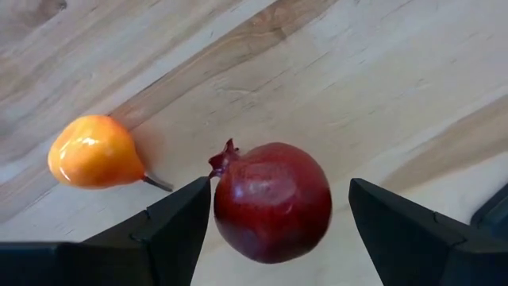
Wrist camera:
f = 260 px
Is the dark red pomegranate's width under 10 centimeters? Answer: Yes
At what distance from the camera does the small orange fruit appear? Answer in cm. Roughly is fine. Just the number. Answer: 10
